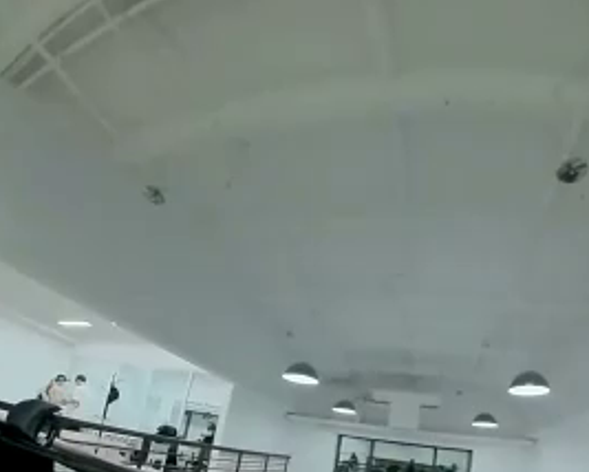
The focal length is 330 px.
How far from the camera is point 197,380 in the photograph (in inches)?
231.19

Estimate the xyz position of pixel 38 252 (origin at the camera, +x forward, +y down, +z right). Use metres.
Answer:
(2.846, -0.007, -2.374)

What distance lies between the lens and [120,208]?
10.796 ft

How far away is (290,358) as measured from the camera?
234.40 inches

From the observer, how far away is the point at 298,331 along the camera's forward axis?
517.4cm

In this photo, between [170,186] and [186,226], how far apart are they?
0.561m

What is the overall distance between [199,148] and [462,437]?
21.735 feet

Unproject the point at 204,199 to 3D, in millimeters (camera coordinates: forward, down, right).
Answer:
(3556, -393, -921)

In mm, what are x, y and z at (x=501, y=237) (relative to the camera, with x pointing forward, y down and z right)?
(2940, -98, 1962)

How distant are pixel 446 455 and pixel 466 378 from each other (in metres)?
1.879

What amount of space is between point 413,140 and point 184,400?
5.577 meters

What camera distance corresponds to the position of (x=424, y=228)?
3.170 meters

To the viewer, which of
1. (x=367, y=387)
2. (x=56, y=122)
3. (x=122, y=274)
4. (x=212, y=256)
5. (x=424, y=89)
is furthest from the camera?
(x=367, y=387)

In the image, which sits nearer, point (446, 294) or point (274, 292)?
point (446, 294)

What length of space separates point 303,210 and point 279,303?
1.763 m

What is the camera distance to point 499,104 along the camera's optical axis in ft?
7.199

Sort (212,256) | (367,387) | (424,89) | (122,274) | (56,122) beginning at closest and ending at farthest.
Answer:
(424,89), (56,122), (122,274), (212,256), (367,387)

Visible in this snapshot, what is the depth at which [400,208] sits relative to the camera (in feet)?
10.183

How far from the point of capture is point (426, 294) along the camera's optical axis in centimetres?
381.4

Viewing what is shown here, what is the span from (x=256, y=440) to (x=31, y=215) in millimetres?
5410

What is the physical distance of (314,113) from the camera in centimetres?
268.0

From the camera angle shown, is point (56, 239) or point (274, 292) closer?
point (56, 239)

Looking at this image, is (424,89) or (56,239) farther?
(56,239)
